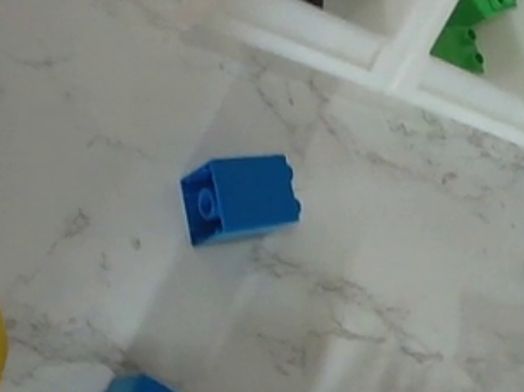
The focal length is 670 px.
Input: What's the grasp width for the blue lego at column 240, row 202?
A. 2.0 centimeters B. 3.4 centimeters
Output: B. 3.4 centimeters
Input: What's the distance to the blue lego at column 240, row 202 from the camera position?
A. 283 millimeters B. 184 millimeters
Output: A. 283 millimeters
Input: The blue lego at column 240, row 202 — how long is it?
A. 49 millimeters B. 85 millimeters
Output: A. 49 millimeters
